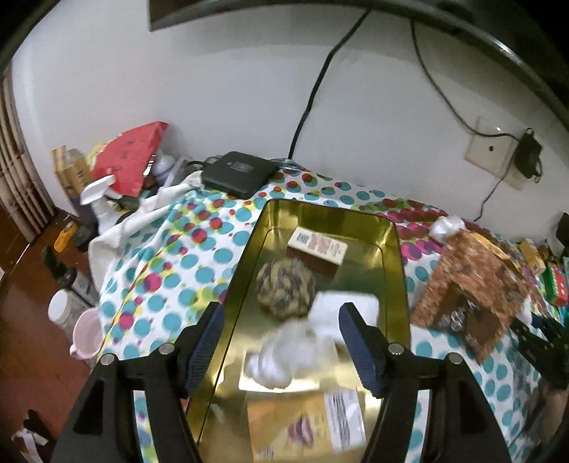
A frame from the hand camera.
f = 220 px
line length point (268,230) to point (297,108) (millimetres): 211
lens-to-point (211,210) distance (millimetres): 311
spatial distance point (274,386) to point (211,210) (millimetres): 253
viewer distance to point (268,230) (millimetres): 278
closer: point (297,108) or point (274,386): point (274,386)
